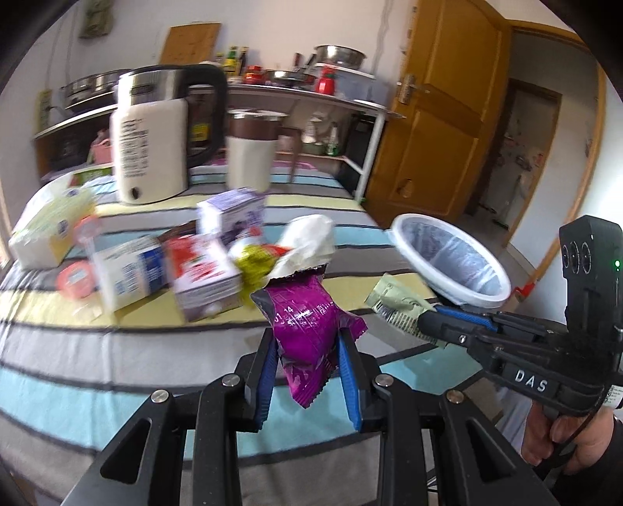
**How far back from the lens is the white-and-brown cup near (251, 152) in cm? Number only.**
31.7

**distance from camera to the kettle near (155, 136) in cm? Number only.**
25.1

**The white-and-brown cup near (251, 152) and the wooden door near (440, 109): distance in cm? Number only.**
125.7

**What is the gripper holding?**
The gripper is holding a crumpled, shiny purple wrapper.

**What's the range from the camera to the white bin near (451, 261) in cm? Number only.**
45.7

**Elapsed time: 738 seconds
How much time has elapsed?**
738 seconds have elapsed.

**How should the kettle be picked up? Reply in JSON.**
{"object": "kettle", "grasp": "black handle", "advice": "keep it upright and lift slowly in case it holds hot liquid"}

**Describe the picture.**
A gripper works over a striped cloth with small boxes, wrappers, a kettle and a white bin, while a second gripper is held by a hand on the right and a kitchen shelf and open wooden door are behind.

